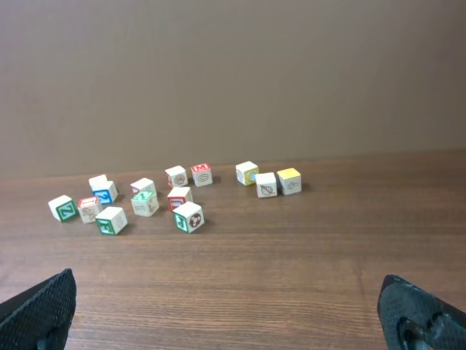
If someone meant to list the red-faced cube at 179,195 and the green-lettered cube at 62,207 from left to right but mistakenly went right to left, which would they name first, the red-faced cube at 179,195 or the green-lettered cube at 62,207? the red-faced cube
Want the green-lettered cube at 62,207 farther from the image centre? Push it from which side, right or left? right
